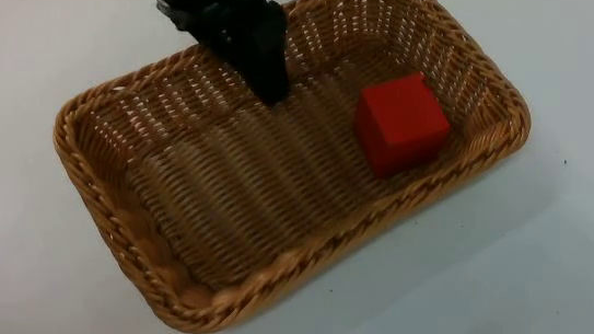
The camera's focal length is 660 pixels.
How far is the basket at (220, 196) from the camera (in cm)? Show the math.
Physical span ≈ 29.8 cm
Edge pixels: (105, 241), (461, 27)
Span in pixels = √((461 − 105)² + (241 − 27)²) = 415 px
Depth = focal length × physical span / span in pixels = 660 × 29.8 / 415 = 47.4 cm
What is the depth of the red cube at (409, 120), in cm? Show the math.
Physical span ≈ 6.7 cm
Edge pixels: (358, 138), (441, 110)
Span in pixels = √((441 − 358)² + (138 − 110)²) = 88 px
Depth = focal length × physical span / span in pixels = 660 × 6.7 / 88 = 50.2 cm
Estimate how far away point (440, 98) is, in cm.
53.5
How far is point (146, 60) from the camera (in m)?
0.550
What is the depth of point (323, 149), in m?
0.510
